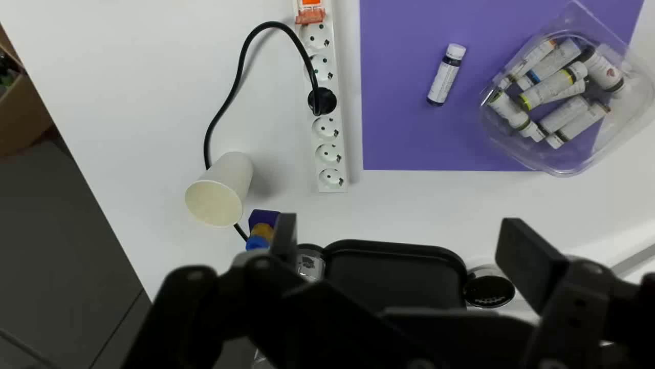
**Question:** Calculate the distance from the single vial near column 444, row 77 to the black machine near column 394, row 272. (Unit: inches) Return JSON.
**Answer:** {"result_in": 13.6}

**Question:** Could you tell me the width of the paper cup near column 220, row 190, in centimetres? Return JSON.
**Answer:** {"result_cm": 7.4}

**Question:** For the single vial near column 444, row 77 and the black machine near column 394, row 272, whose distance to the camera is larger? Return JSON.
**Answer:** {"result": "black machine"}

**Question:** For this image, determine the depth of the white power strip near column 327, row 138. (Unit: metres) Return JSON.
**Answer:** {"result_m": 0.548}

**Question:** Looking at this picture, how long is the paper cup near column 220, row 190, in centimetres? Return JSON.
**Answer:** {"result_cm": 12.0}

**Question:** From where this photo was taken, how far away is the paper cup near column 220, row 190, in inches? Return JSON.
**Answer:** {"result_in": 21.3}

